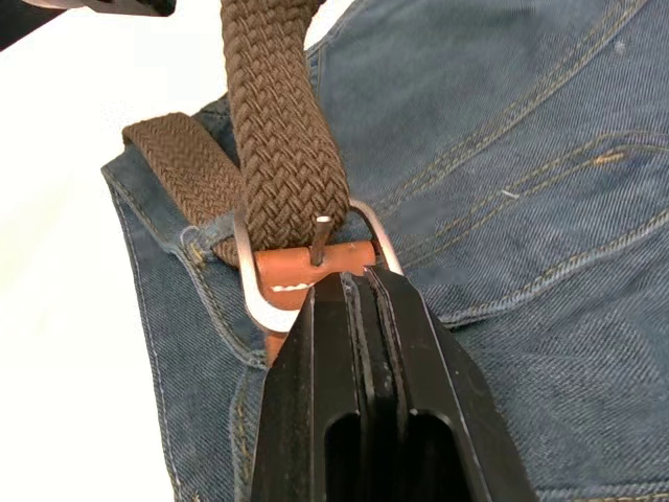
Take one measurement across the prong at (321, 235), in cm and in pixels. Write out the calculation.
Real size: about 1.2 cm
Edge pixels: (315, 266), (326, 216)
Size in pixels = sqrt((326 - 315)^2 + (266 - 216)^2) = 51 px
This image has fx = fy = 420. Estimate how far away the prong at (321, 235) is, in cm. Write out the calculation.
Depth = focal length * real size / size in pixels = 420 * 1.2 / 51 = 9.9 cm
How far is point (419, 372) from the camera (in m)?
0.061
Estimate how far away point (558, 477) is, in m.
0.079
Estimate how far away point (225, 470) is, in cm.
10.2
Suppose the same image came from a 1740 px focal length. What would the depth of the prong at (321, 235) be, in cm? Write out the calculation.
Depth = focal length * real size / size in pixels = 1740 * 1.2 / 51 = 40.9 cm
